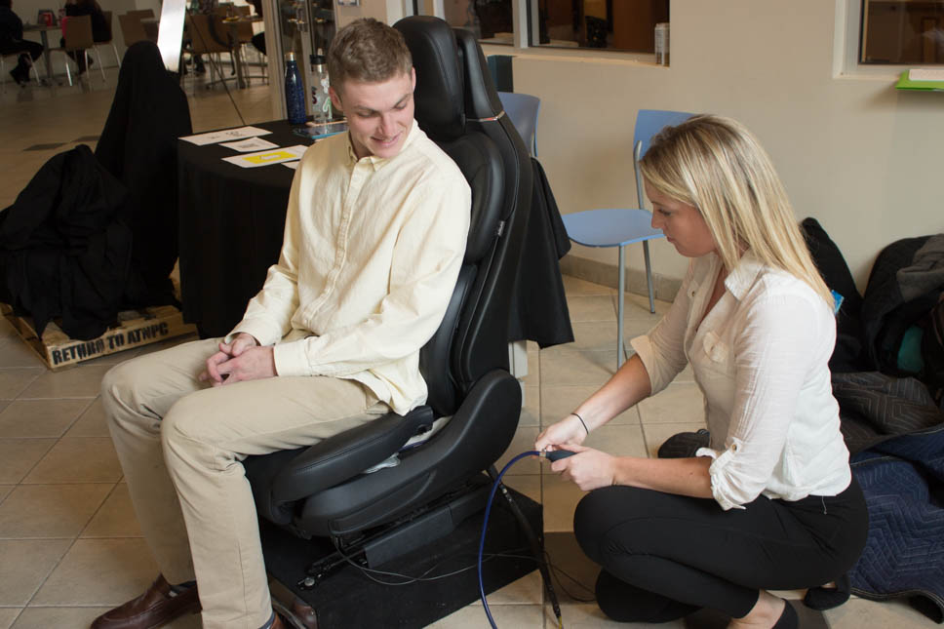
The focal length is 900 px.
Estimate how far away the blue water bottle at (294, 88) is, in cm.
351.6
